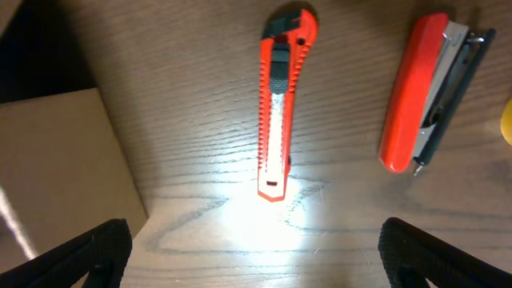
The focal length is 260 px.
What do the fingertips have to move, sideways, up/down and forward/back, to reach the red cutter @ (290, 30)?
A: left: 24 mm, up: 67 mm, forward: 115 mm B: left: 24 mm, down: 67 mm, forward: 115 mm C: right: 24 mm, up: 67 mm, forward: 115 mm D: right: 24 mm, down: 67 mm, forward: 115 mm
C

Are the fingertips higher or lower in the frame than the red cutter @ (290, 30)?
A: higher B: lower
B

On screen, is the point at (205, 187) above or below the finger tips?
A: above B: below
A

